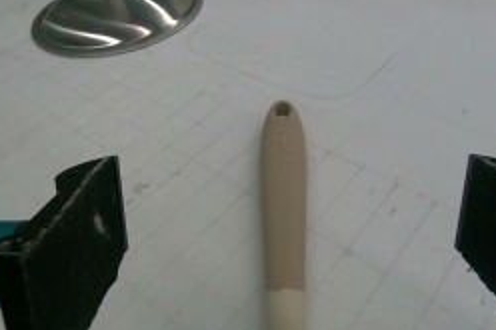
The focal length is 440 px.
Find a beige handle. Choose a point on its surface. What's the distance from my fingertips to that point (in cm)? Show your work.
Where the fingertips would meet: at (280, 188), depth ≈ 11.2 cm
Beige handle: at (283, 141), depth ≈ 22.1 cm
Ahead = object depth - fingertip depth = 22.1 - 11.2 = 10.9 cm
Right of the fingertips ≈ 1.0 cm
Down from the fingertips ≈ -1.8 cm
Total distance = sqrt(ahead^2 + right^2 + down^2) = sqrt(10.9^2 + 1.0^2 + (-1.8)^2) = 11.1 cm
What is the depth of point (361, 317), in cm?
17.1
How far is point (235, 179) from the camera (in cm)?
22.8
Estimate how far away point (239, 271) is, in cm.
19.0
